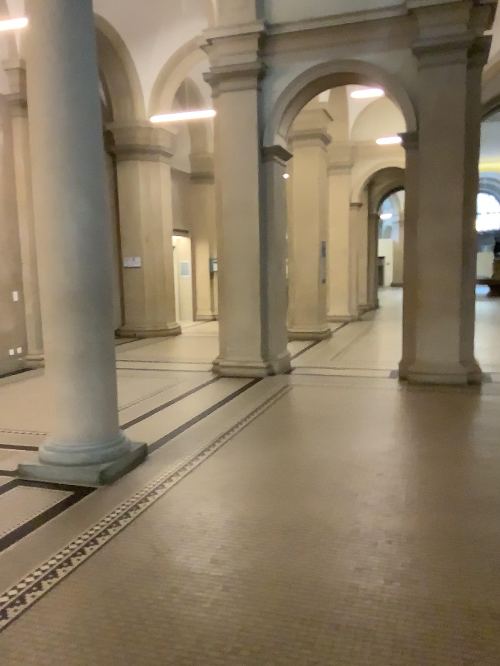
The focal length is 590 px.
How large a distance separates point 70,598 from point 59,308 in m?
2.24

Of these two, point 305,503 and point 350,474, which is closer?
point 305,503

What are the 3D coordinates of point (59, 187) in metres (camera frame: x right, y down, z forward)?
(-1.38, -1.05, 4.28)

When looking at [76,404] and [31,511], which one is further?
[76,404]

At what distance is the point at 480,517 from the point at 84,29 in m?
4.18

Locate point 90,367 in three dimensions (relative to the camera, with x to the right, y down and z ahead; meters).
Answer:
(-1.19, 0.26, 4.43)

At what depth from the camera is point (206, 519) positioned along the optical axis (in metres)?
3.61

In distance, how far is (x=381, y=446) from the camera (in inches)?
193

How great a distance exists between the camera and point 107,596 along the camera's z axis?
280 cm

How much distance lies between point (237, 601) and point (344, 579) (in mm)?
553

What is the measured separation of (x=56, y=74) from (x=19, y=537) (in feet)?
10.3

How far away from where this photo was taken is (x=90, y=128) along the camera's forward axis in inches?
169

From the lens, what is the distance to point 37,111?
431cm

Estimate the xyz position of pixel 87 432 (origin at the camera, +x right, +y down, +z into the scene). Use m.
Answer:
(-1.24, 0.76, 4.52)

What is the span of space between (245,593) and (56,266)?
272 centimetres

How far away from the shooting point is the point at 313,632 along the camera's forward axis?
2510 millimetres

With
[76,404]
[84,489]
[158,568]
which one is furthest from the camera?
[76,404]

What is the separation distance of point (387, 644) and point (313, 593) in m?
0.45

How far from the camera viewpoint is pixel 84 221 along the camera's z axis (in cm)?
431

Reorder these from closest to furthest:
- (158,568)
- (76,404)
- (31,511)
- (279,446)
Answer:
(158,568) < (31,511) < (76,404) < (279,446)

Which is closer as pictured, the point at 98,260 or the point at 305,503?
the point at 305,503

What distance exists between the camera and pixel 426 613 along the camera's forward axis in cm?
263

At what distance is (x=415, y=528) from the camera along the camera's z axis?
3.45 m
